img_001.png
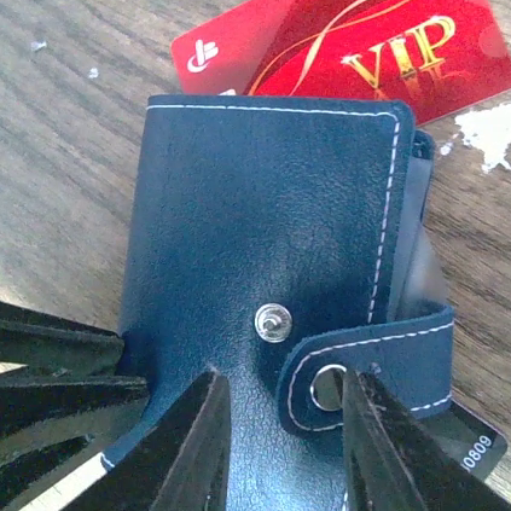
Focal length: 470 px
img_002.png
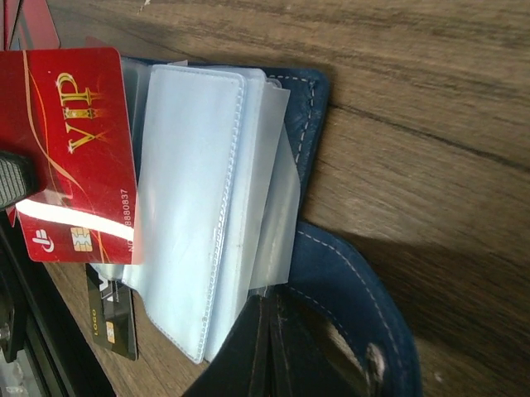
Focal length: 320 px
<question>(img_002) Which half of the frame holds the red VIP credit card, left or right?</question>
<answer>Left</answer>
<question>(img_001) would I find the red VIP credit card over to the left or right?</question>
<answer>Right</answer>
